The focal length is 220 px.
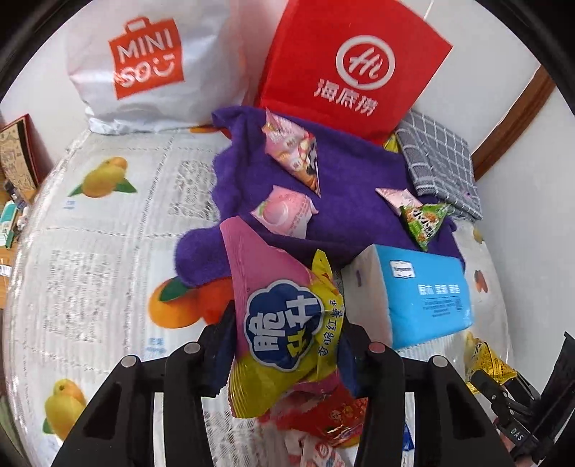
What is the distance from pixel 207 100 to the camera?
21.5 centimetres

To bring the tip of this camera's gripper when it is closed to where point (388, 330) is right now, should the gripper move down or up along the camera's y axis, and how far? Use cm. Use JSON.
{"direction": "down", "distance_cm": 2.4}

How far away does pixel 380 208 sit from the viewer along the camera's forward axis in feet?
0.916

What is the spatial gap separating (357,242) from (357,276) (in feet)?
0.200

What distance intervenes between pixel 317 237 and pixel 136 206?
0.183 meters

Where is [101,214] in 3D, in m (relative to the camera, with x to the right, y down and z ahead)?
(-0.176, -0.033, 0.158)

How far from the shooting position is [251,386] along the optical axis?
88 mm

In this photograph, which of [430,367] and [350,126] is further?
[350,126]

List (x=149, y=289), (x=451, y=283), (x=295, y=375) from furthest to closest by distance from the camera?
(x=451, y=283)
(x=149, y=289)
(x=295, y=375)

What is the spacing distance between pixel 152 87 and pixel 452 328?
403 millimetres

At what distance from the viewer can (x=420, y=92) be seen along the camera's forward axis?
225 millimetres

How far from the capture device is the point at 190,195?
0.658 feet

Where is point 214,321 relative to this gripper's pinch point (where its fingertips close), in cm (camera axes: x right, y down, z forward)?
(-5.2, 2.0, 2.6)

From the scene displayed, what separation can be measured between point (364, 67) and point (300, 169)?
17.7cm

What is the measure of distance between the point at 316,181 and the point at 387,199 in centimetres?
11.3

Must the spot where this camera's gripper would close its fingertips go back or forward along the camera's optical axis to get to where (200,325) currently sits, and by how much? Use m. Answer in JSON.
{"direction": "forward", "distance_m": 0.021}

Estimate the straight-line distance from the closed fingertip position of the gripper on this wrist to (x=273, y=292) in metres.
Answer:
0.045

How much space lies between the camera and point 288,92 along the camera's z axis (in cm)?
24.4

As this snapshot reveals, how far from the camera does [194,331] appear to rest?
14.8 centimetres

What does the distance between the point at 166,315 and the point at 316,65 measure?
0.317 metres

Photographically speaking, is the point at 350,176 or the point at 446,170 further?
the point at 446,170

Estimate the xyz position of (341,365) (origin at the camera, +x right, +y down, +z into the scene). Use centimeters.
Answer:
(2.5, 5.0, 8.4)

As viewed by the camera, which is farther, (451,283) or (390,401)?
(451,283)

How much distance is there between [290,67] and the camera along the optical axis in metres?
0.208

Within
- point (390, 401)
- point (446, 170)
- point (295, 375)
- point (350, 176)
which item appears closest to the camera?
point (390, 401)

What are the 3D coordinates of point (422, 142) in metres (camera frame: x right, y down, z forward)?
(0.284, -0.218, 0.346)

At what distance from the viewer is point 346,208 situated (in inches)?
10.06
